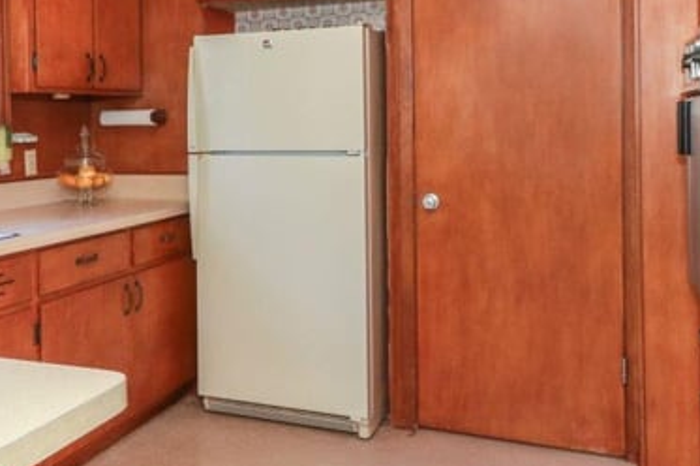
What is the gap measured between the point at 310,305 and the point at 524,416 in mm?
885

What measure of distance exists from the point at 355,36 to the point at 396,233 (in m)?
0.80

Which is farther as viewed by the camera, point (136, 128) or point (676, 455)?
point (136, 128)

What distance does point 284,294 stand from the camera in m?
3.22

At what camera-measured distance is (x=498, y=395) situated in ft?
10.6

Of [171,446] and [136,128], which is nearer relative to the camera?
[171,446]

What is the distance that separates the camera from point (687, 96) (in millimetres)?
2497

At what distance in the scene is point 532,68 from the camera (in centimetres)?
304

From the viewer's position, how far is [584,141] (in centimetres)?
303

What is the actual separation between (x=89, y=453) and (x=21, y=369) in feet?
6.66

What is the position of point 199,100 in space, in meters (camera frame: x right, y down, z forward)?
(-0.62, -0.54, 3.23)

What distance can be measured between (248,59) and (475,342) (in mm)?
1401

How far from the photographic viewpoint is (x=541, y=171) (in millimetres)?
3088

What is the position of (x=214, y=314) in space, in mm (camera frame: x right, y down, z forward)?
(-558, 323, 3316)

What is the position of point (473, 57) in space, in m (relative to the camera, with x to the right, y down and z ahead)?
(0.46, -0.68, 3.10)

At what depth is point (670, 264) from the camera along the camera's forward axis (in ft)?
8.93

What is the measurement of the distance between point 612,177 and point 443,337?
34.3 inches

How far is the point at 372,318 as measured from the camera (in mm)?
3153

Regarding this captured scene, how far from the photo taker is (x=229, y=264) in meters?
3.28

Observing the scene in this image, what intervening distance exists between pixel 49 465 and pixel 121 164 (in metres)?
1.47
